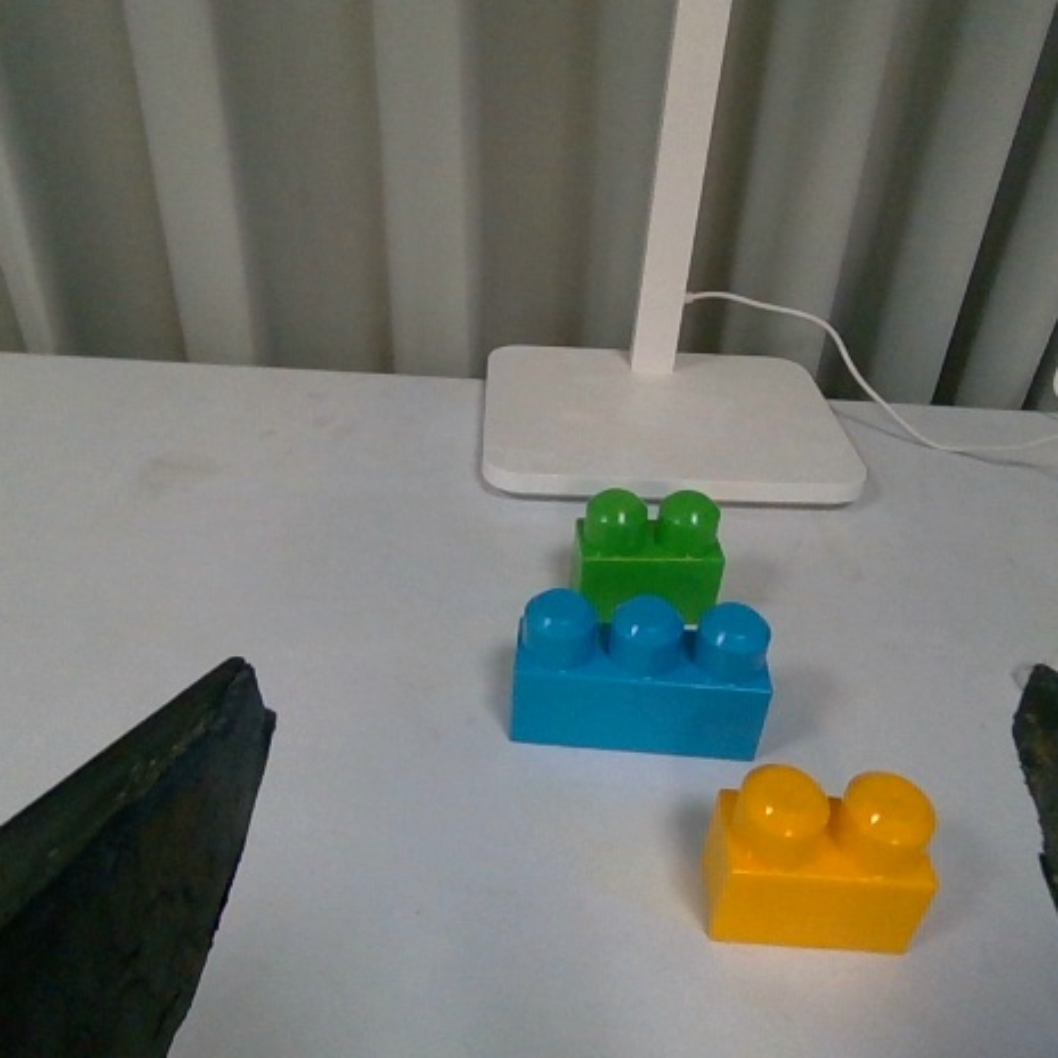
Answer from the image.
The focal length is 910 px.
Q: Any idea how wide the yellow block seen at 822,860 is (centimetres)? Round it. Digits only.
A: 7
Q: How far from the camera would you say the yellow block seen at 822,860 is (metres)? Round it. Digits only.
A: 0.27
